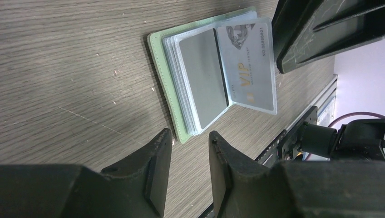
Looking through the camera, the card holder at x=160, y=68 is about sixteen centimetres away.
